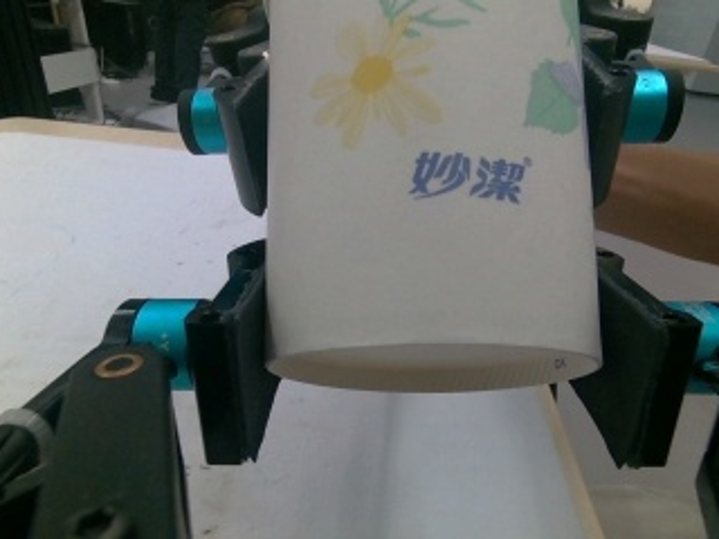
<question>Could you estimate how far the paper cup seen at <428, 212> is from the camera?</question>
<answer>It's roughly 2.6 in from the lens.</answer>
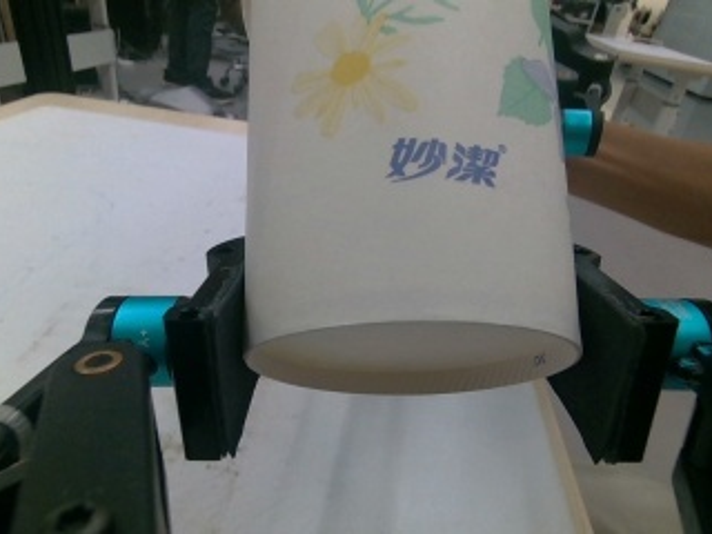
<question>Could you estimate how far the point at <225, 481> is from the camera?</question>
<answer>It's roughly 7.7 in from the lens.</answer>
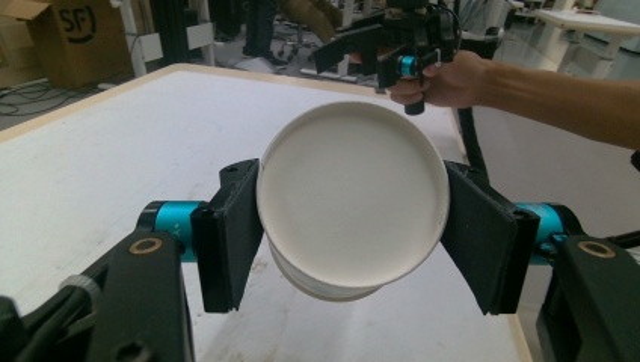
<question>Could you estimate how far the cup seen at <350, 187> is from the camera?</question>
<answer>It's roughly 3.8 in from the lens.</answer>
